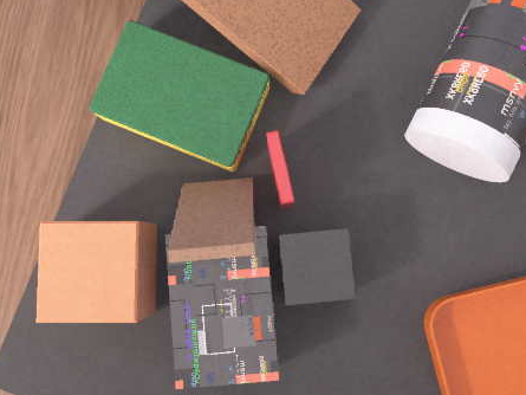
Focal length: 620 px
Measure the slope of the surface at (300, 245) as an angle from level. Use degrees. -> 0
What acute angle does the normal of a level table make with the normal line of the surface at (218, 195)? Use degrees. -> 59
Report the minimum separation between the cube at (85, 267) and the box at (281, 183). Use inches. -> 3
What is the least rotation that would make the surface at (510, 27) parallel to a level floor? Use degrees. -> 18
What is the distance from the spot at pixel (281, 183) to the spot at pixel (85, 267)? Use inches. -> 5
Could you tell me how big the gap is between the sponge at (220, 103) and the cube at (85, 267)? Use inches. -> 2
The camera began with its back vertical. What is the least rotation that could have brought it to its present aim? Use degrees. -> 85
